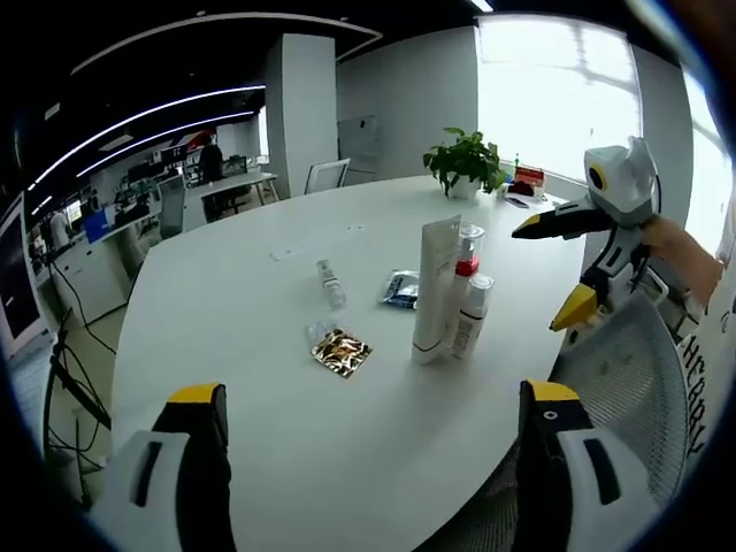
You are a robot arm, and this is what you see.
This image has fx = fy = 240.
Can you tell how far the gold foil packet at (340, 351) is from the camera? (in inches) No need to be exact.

12 in

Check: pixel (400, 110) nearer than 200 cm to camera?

No

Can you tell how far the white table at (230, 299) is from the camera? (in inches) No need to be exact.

17 in

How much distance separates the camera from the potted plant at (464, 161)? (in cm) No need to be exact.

89 cm

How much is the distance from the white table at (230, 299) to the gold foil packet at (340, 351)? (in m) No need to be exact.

0.27 m

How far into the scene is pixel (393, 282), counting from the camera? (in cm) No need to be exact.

45 cm

